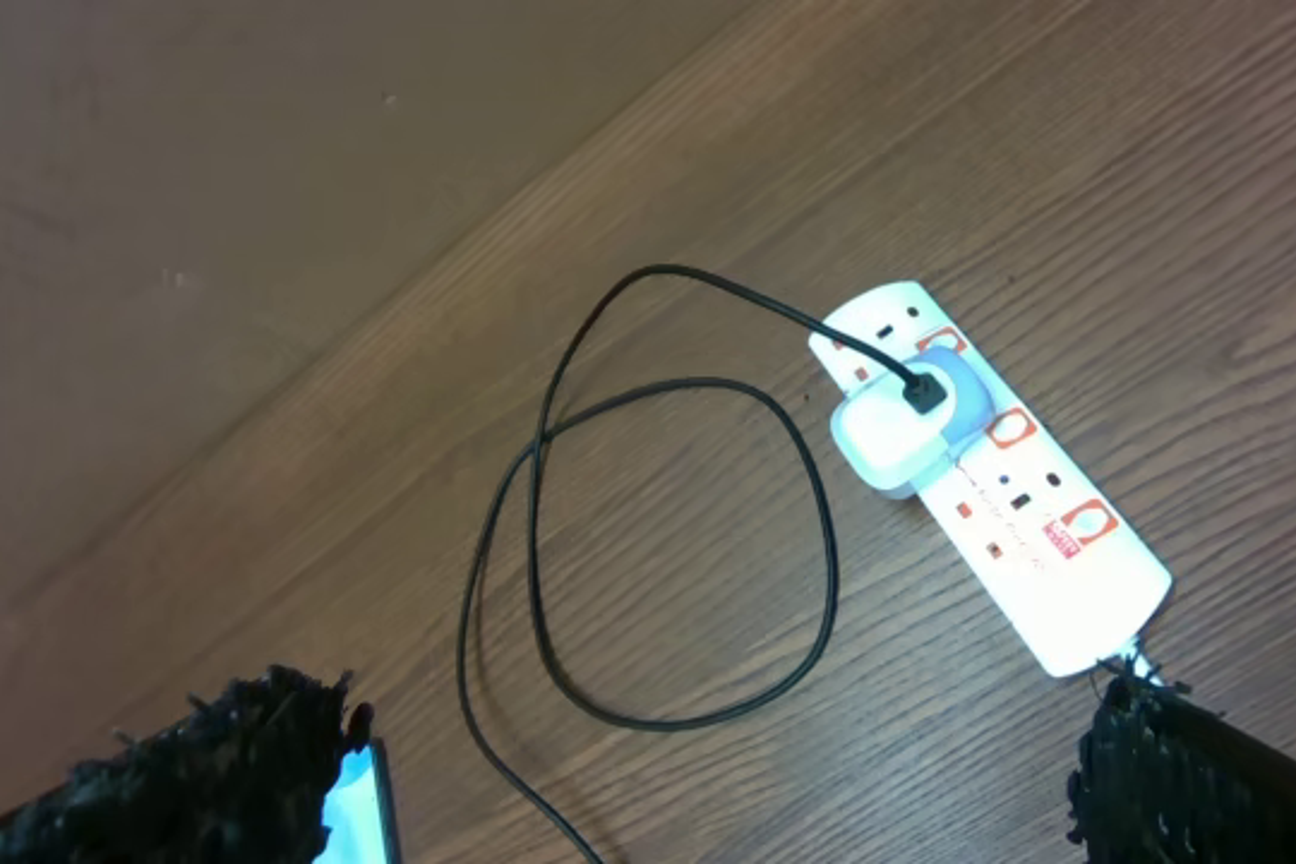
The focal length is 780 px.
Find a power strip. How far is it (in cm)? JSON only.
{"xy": [1059, 560], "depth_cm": 33.2}
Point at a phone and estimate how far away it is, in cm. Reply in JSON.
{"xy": [356, 805], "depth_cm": 46.5}
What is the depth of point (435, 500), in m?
0.523
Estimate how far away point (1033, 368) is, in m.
0.387
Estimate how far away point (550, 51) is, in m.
0.504
